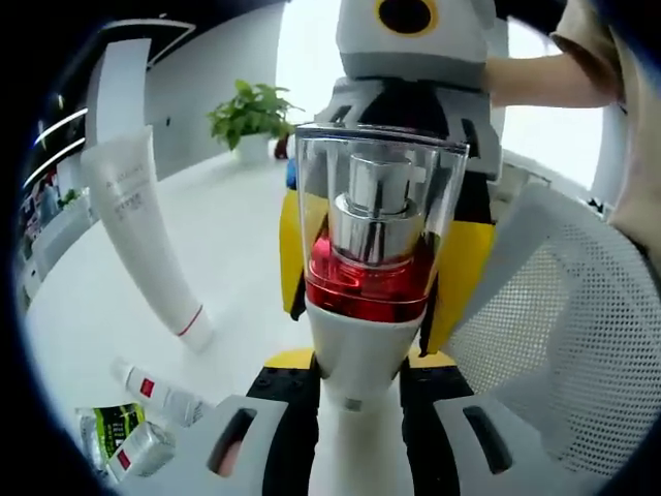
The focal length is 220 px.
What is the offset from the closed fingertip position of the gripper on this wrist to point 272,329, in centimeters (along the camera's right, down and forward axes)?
(-7.2, 1.9, 6.1)

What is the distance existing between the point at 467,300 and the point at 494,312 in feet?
0.442

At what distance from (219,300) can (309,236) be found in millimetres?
205

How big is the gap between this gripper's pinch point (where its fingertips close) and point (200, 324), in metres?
0.134

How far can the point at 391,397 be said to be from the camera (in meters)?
0.138

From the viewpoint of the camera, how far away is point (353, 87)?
0.095m

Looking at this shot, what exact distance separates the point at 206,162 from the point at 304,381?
1299 millimetres

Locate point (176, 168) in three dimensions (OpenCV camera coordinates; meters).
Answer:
(-2.306, -1.117, 2.000)

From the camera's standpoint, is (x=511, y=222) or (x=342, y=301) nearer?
(x=342, y=301)

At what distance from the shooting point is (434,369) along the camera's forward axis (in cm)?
8.2

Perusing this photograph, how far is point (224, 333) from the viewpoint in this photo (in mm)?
174

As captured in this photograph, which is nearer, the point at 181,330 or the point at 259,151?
the point at 181,330

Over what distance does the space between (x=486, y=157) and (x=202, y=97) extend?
2.876m

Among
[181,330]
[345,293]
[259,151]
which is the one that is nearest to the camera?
[345,293]

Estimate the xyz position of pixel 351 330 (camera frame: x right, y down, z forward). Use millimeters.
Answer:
(0, 23, 65)

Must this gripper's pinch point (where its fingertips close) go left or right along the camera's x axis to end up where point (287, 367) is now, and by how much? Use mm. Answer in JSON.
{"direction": "left", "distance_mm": 26}

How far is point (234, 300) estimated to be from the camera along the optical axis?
209mm

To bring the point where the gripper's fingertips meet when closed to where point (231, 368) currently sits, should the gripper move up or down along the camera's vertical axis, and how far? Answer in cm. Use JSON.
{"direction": "down", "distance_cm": 4.6}

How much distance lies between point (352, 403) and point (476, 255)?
3.40 inches

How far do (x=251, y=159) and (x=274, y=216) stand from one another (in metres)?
0.540

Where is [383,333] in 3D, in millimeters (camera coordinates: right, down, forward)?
(10, 24, 64)

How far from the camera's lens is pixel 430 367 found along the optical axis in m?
0.084

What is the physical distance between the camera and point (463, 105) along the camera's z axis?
80 millimetres

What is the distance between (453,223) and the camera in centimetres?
6.7

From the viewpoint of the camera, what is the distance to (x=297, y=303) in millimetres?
82

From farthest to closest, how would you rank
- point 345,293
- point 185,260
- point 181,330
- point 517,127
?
point 517,127 > point 185,260 > point 181,330 > point 345,293

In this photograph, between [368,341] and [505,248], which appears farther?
[505,248]
